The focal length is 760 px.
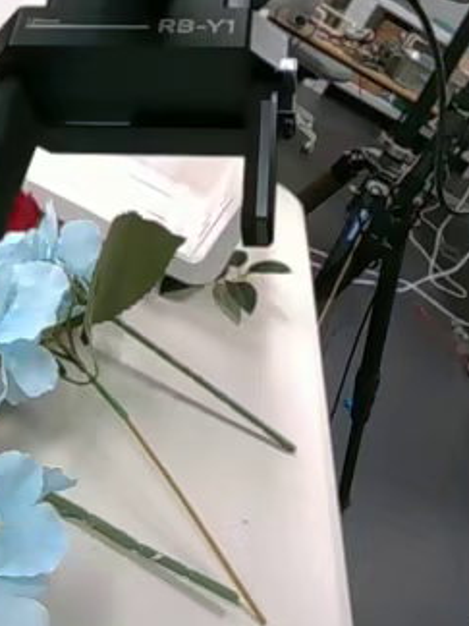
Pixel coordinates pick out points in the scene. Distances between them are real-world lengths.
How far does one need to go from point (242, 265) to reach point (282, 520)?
31.6 centimetres

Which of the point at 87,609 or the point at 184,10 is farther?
the point at 87,609

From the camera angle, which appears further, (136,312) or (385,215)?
(385,215)

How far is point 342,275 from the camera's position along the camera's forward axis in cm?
123.4

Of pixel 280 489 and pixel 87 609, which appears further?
pixel 280 489

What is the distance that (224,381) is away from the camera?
621 mm

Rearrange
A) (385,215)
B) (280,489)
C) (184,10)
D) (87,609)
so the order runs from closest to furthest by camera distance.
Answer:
(184,10)
(87,609)
(280,489)
(385,215)

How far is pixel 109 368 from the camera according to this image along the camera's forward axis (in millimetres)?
562

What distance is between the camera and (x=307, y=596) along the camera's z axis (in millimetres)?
487

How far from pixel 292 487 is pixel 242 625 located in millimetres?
128

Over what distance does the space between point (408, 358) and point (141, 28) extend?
2468 mm

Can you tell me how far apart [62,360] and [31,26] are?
0.972ft

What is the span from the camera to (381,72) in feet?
9.580

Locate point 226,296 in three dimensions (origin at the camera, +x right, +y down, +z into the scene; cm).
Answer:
(-0.7, -1.7, 72.4)

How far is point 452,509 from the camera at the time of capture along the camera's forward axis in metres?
2.068

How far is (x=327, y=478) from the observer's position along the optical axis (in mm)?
590

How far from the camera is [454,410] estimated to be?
249.8cm

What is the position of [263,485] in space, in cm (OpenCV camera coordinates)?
(2.1, 11.8, 54.6)

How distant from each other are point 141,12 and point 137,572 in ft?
0.989

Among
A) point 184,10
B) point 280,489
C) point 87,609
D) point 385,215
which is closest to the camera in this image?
point 184,10

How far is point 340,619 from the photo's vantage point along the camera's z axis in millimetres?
486

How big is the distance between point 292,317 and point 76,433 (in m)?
0.320

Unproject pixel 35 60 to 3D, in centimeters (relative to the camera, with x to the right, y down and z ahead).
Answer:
(-7.6, -9.7, 28.4)
